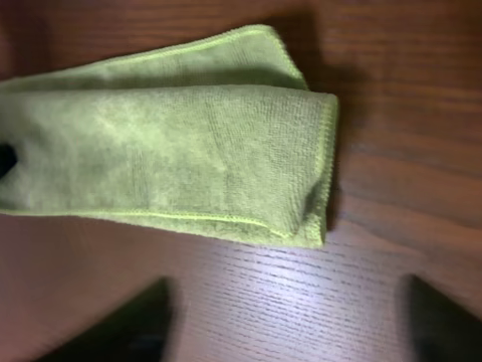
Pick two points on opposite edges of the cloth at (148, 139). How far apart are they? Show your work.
Real size ~ 12.0 cm
Opposite edges: (140, 224), (157, 50)
Size in the image = sqrt((157 - 140)**2 + (224 - 50)**2) = 175 px
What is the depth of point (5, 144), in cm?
27.2
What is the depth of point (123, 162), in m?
0.23
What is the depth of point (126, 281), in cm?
26.3
